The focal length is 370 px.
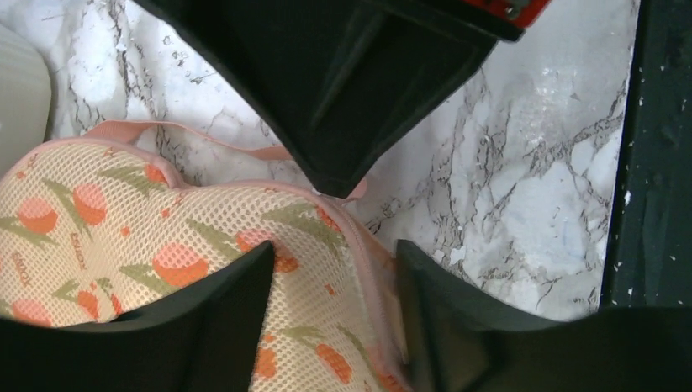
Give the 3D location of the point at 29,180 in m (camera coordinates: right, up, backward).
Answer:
(-0.177, 0.009, -0.206)

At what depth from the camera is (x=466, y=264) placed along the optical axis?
200 millimetres

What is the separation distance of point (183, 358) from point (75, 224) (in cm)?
17.9

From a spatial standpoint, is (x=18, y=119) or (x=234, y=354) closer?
(x=234, y=354)

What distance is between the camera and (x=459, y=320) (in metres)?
0.069

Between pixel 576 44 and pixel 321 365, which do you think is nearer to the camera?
pixel 321 365

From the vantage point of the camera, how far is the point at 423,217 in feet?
0.675

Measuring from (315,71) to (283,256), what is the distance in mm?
80

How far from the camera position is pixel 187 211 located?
0.541 ft

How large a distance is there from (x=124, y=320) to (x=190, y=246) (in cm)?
9.4

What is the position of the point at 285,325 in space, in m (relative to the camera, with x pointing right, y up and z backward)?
(-0.025, -0.054, -0.152)

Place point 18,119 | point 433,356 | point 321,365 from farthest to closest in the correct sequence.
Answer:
point 18,119, point 321,365, point 433,356

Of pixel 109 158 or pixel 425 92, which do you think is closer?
pixel 425 92

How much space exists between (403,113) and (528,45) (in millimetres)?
136

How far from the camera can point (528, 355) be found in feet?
0.150

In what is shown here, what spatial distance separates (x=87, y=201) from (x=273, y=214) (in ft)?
0.391

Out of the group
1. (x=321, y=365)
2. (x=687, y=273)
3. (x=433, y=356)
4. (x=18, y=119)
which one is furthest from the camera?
(x=18, y=119)

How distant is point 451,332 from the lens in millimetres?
70

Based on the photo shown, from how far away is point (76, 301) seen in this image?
8.22 inches

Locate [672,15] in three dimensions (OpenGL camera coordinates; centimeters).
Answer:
(15.8, 8.7, -17.4)

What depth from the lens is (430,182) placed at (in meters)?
0.204

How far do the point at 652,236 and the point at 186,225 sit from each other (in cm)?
22.6

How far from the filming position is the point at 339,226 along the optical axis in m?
0.140
